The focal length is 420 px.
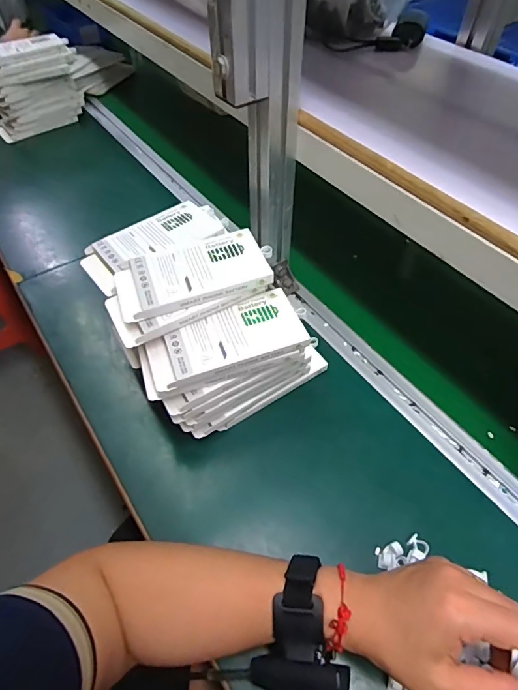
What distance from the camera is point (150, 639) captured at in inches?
12.51

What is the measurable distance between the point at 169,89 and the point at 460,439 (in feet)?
3.554

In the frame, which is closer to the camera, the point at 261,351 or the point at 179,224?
the point at 261,351

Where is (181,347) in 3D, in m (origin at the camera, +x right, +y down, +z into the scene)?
(-0.074, 0.003, 0.400)

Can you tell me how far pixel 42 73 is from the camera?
788mm

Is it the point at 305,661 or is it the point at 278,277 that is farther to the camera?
the point at 278,277

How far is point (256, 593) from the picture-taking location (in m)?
0.320

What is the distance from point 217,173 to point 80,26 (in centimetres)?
49.8

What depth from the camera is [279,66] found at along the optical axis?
15.51 inches

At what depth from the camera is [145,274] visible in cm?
42.0

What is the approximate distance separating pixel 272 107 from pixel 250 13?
8.1cm

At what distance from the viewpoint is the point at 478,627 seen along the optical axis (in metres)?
0.251

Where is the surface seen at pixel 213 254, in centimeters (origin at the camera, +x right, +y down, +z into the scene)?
(-4.7, -9.4, 43.4)

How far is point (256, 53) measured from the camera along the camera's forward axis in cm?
37.2

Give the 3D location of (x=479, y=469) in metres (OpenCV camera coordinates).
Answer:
(0.234, 0.133, 0.445)

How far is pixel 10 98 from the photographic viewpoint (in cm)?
76.6

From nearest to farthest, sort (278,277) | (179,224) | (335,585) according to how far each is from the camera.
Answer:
(335,585), (179,224), (278,277)

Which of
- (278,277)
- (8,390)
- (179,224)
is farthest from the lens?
(8,390)

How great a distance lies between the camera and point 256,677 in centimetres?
32.0

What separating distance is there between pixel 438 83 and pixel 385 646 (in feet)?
2.053

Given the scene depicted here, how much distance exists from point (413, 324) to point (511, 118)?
0.955 feet

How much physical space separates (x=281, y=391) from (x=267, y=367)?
0.069m

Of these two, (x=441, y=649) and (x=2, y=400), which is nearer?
(x=441, y=649)
